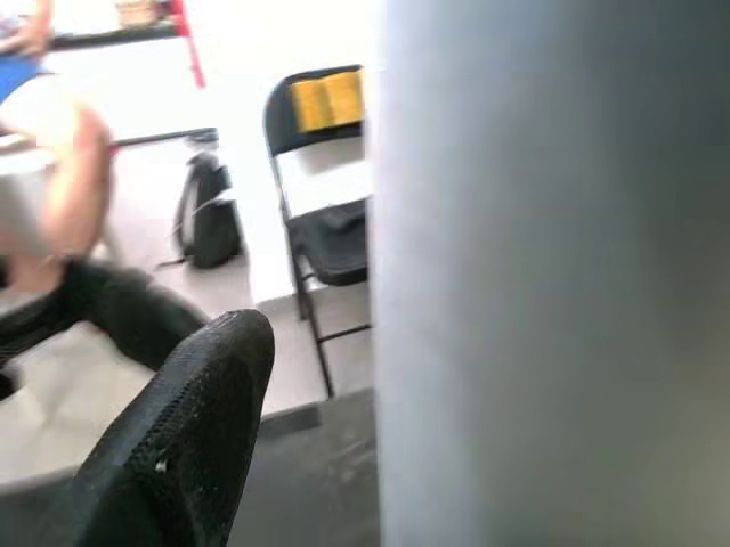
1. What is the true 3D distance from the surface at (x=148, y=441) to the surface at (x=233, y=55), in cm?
102.3 cm.
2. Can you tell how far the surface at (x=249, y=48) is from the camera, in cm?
93.0 cm.
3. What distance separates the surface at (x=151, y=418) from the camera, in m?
0.065 m.
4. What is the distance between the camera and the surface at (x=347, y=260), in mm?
861 mm.
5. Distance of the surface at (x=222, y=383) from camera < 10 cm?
Yes.
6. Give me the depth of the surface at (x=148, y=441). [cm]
6.2 cm.
